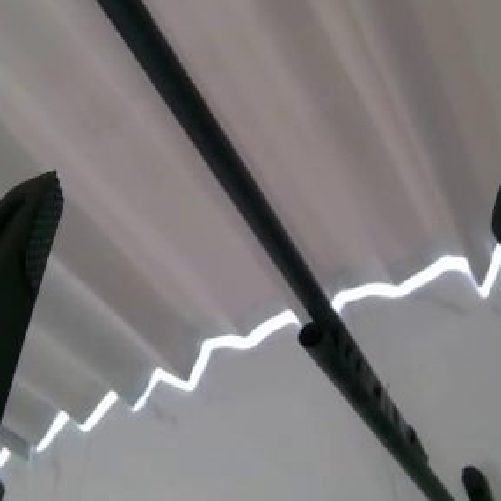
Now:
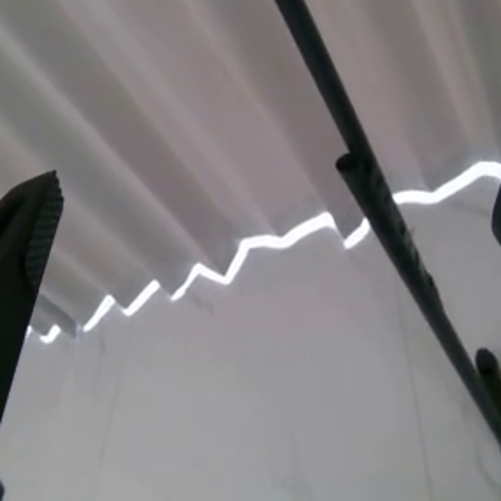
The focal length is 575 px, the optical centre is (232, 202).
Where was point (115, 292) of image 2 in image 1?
[68, 409]
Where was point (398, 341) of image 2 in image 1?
[376, 456]
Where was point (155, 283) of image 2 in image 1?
[113, 395]
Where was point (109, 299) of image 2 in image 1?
[63, 416]
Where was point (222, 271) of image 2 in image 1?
[184, 376]
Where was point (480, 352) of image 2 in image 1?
[467, 470]
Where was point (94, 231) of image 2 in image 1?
[46, 347]
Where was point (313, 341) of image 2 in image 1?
[286, 458]
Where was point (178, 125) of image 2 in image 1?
[128, 232]
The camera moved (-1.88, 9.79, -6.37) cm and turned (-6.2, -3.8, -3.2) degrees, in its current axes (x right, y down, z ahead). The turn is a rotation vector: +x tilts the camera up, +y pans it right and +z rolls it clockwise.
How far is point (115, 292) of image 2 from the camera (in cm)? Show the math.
Same point in image 1: (68, 409)
Lens distortion: small
Corrected for the turn = (68, 409) rotated by (6.2, 3.8, 3.2) degrees = (104, 330)
Disparity in y = 330 - 292 = 38 px
Pixels from centre = 330 - 202 = 128 px
Depth = (focal length × move down - pixels from centre × move ahead) / disparity = (575 × 9.79 - 128 × (-6.37)) / 38 = (5629.25 - (-815.36)) / 38 = 6444.61 / 38 = 169.6 cm
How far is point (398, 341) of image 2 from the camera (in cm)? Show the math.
Same point in image 1: (376, 456)
Lens distortion: small
Corrected for the turn = (376, 456) rotated by (6.2, 3.8, 3.2) degrees = (398, 397)
Disparity in y = 397 - 341 = 56 px
Pixels from centre = 397 - 202 = 195 px
Depth = (focal length × move down - pixels from centre × move ahead) / disparity = (575 × 9.79 - 195 × (-6.37)) / 56 = (5629.25 - (-1242.15)) / 56 = 6871.4 / 56 = 122.7 cm
